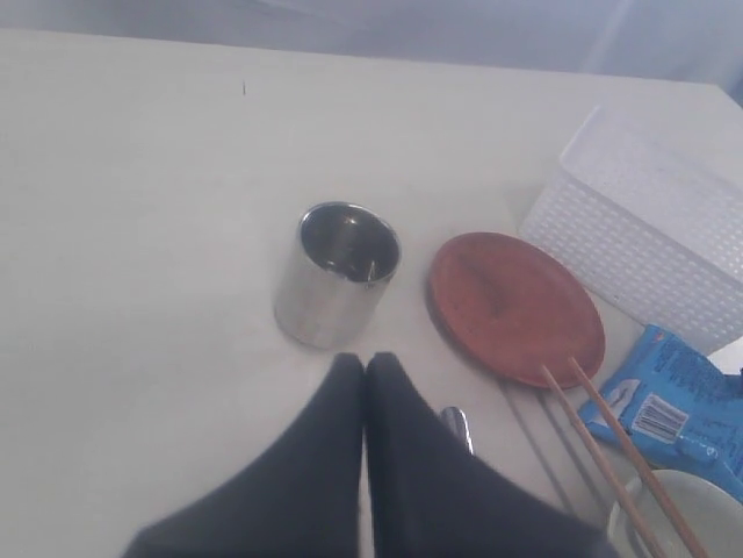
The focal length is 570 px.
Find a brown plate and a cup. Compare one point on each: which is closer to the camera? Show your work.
Brown plate: at (509, 305), depth ≈ 46.8 cm
Cup: at (344, 258), depth ≈ 38.0 cm
Depths: 38.0 < 46.8
Closer: cup
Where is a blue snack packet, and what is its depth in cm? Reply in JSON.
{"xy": [677, 406], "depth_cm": 41.2}
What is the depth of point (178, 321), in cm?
38.2
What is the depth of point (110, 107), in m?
0.514
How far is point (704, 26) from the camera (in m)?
1.170
